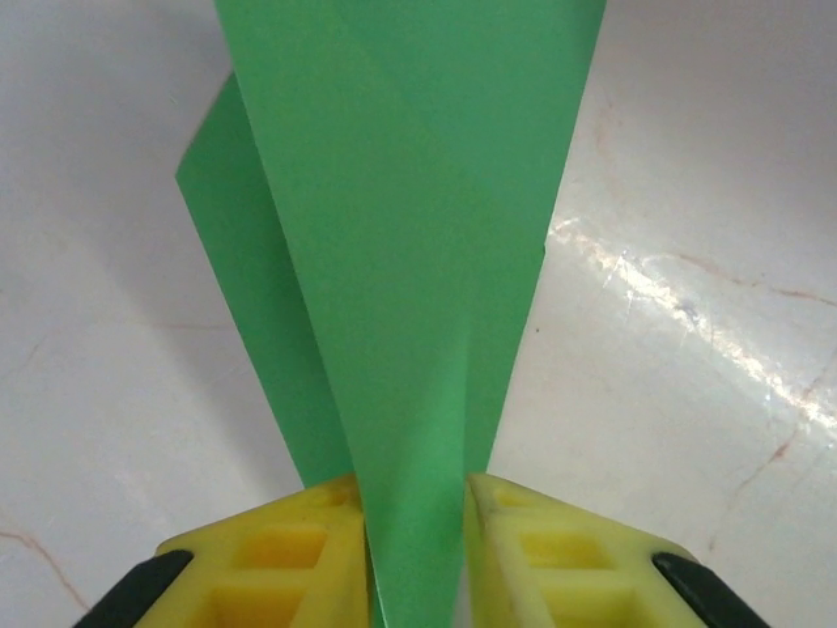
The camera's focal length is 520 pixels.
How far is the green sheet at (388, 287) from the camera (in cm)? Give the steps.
Real size ≈ 8.1 cm
Opposite edges: (204, 242), (524, 320)
Apparent size = √((524 − 204)² + (320 − 242)²) = 329 px
Distance = focal length × real size / apparent size = 520 × 8.1 / 329 = 12.8 cm
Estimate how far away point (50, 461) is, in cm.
11.2
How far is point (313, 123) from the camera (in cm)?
11.3
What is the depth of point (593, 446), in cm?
10.3
